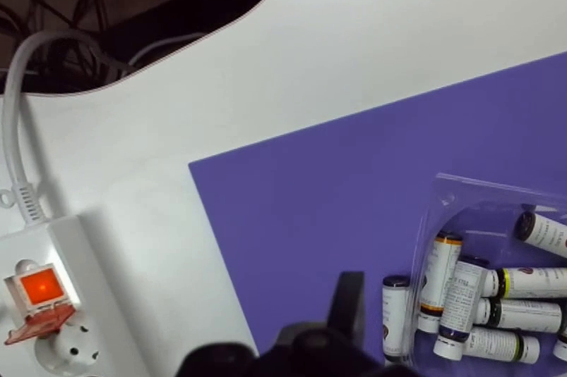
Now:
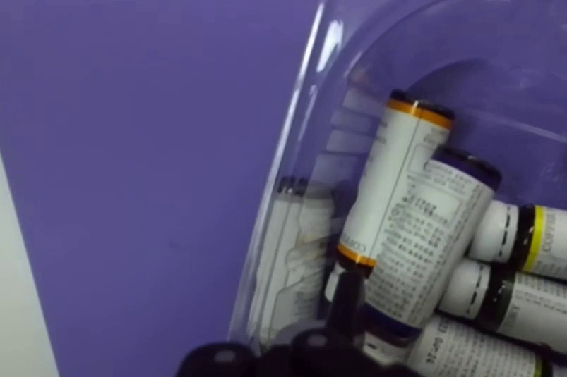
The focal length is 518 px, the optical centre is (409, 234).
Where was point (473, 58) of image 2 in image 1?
[463, 208]
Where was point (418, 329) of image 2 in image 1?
[468, 333]
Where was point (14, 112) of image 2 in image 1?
[242, 270]
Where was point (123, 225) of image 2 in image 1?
[304, 315]
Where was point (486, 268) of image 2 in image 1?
[487, 300]
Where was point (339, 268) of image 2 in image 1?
[422, 314]
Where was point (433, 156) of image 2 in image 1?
[459, 258]
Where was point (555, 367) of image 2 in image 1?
[524, 337]
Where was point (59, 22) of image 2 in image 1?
[263, 224]
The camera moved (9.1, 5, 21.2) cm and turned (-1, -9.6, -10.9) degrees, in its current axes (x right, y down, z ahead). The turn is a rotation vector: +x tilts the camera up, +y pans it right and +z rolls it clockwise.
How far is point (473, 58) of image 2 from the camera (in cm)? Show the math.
Match in image 1: (463, 208)
Lens distortion: small
Without the rotation = (463, 208) rotated by (1, 9.6, 10.9) degrees = (558, 217)
Shift in y = 217 − 58 = 159 px
Pixels from centre = 217 − 234 = -17 px
Depth = (focal length × move down − pixels from centre × move ahead) ÷ shift = (518 × 5 − (-17) × 21.2) ÷ 159 = (2590 − (-360.4)) ÷ 159 = 2950.4 ÷ 159 = 18.6 cm
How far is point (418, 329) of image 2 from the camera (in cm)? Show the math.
Match in image 1: (468, 333)
Lens distortion: small
Without the rotation = (468, 333) rotated by (1, 9.6, 10.9) degrees = (538, 345)
Shift in x = 538 − 418 = 120 px
Pixels from centre = 538 − 409 = 129 px
Depth = (focal length × move right − pixels from centre × move ahead) ÷ shift = (518 × 9.1 − 129 × 21.2) ÷ 120 = (4713.8 − 2734.8) ÷ 120 = 1979 ÷ 120 = 16.5 cm
